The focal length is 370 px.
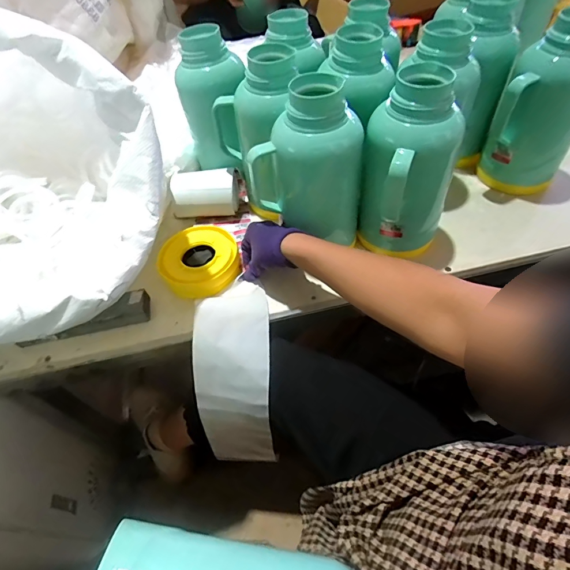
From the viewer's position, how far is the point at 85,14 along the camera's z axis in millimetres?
655

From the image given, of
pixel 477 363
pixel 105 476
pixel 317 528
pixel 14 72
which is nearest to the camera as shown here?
pixel 477 363

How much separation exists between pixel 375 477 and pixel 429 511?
0.287ft

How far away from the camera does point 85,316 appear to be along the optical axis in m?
0.398

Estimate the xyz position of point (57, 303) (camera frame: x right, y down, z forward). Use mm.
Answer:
(-235, 19, 385)

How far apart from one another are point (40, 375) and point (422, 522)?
551 millimetres

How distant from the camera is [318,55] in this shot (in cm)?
64.6

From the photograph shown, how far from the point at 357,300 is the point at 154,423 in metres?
0.572

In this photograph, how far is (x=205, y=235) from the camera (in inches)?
24.85

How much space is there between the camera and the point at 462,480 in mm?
395

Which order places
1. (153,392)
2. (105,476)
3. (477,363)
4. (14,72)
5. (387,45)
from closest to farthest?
(477,363) < (14,72) < (387,45) < (105,476) < (153,392)

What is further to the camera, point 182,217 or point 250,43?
point 250,43

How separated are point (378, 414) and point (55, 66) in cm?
56.8

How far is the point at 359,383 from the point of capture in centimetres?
52.7

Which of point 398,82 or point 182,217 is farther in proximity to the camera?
point 182,217

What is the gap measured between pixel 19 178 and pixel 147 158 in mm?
195

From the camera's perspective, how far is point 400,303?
0.427m

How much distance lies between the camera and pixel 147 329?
22.55 inches

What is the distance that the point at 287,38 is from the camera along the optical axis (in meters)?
0.619

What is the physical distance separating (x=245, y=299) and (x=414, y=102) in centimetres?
34.4

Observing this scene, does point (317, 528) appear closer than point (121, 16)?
Yes

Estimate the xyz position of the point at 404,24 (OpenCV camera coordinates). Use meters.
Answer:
(0.318, -0.693, 0.986)

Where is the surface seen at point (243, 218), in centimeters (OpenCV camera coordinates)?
(-7.8, -12.5, 69.4)
